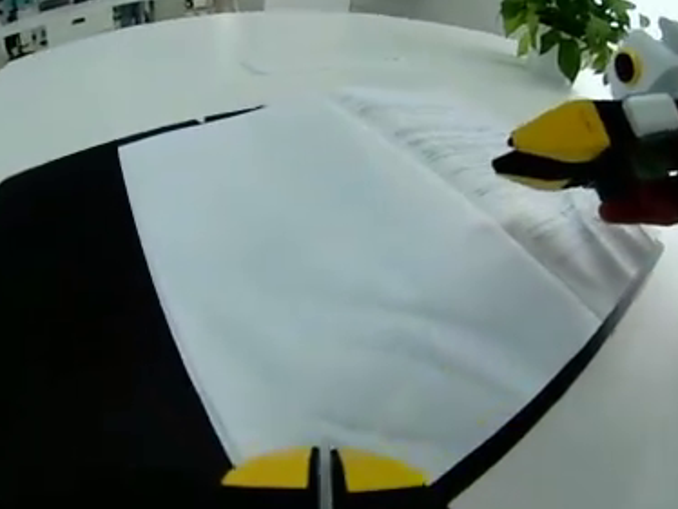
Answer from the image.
### Do you think the blank page seen at (x=339, y=274) or the spot at (x=263, y=24) is closer to the camera? Format: JSON
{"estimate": "blank page seen at (x=339, y=274)"}

### Camera-to-spot at (x=597, y=182) range (mm)? Format: JSON
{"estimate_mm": 177}

### What depth does the camera see the spot at (x=84, y=180) at (mm)? Format: JSON
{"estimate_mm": 223}

### Give me the range from the camera to the spot at (x=189, y=2). In mm, please. Format: JSON
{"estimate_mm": 3889}

### How much distance separates the camera from the spot at (x=470, y=375) (mm)? Format: JSON
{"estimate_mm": 146}

### Where along the depth axis is the spot at (x=359, y=316), counting from the camera (mm)? Format: JSON
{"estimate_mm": 164}

### The spot at (x=164, y=78) — depth (mm)? Format: JSON
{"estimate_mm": 388}

